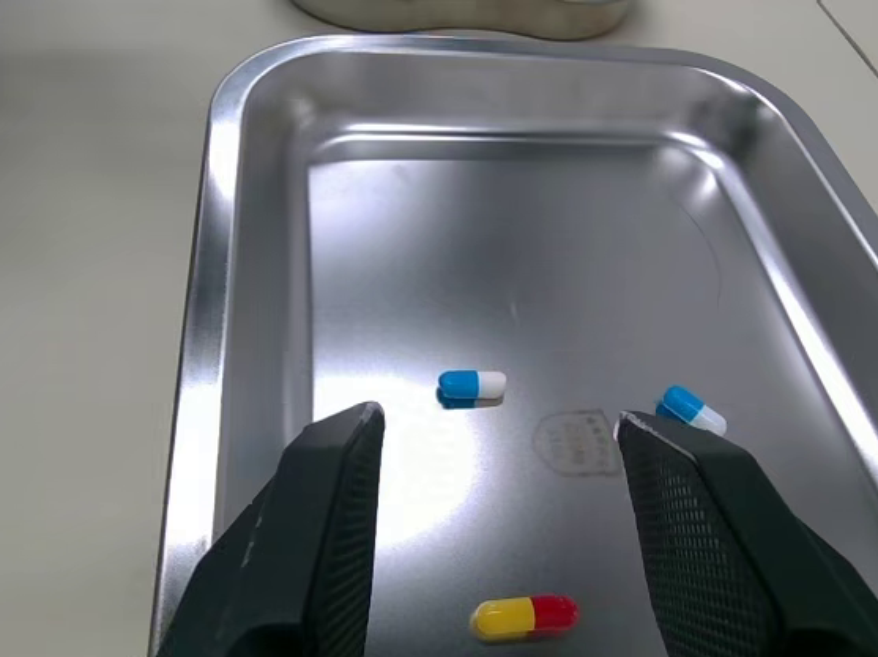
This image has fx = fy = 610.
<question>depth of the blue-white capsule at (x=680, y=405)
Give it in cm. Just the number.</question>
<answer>16.8</answer>
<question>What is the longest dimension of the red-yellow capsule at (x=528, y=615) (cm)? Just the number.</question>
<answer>2.4</answer>
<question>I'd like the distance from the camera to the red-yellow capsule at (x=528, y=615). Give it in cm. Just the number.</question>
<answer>13.5</answer>
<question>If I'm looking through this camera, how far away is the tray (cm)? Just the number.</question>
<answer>20.9</answer>
